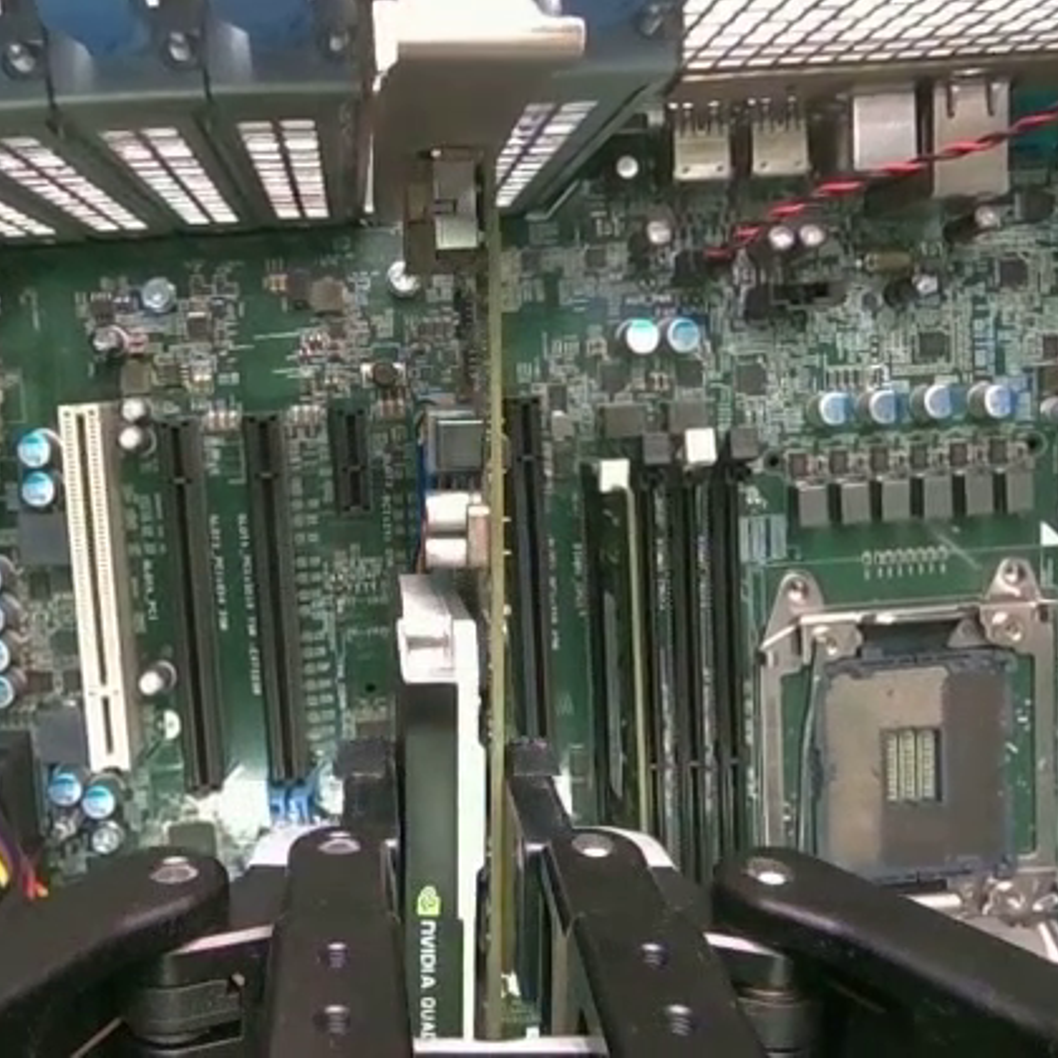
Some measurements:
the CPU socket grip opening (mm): 76
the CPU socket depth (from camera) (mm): 249
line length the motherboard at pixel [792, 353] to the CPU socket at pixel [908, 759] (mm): 107
